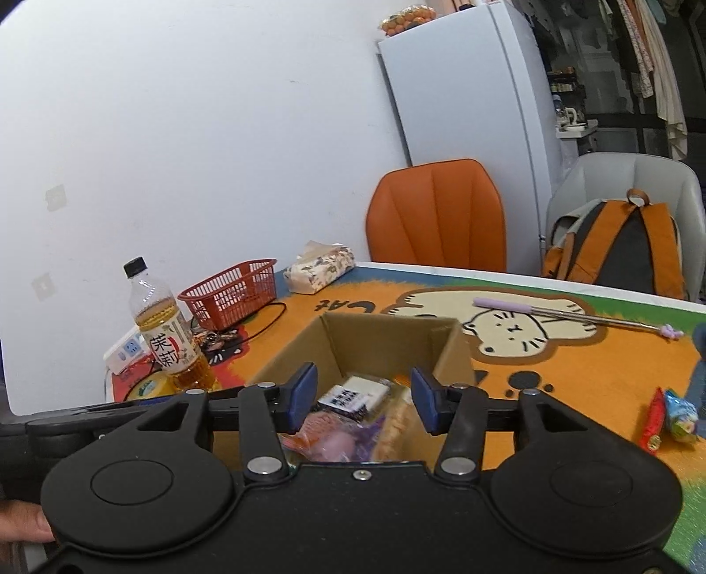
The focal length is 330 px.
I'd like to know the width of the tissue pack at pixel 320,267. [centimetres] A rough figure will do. 9
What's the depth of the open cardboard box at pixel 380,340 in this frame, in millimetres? 325
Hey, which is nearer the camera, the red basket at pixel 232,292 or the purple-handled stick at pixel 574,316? purple-handled stick
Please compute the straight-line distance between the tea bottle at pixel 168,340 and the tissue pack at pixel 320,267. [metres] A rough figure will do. 0.37
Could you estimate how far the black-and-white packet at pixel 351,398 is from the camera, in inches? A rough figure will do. 12
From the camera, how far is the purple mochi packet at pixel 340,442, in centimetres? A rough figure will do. 23
